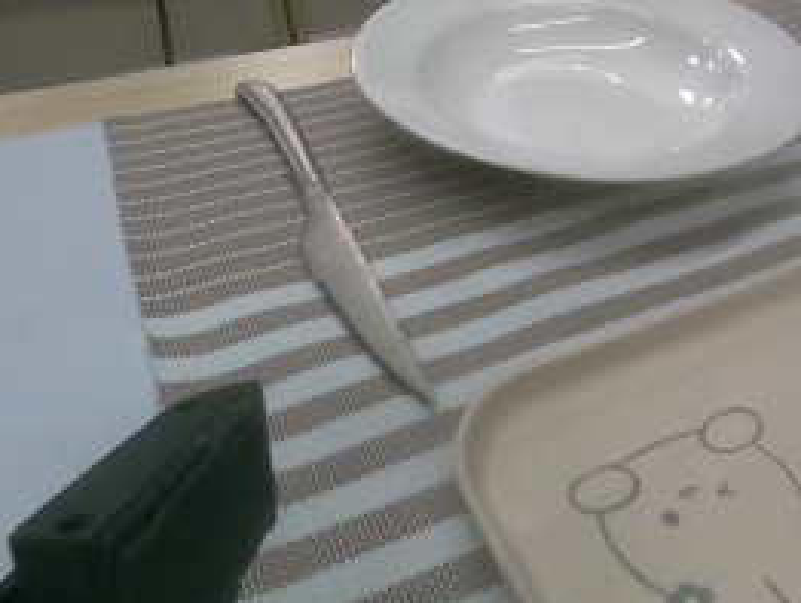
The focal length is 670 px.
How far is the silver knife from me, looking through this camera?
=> approx. 25.0 cm
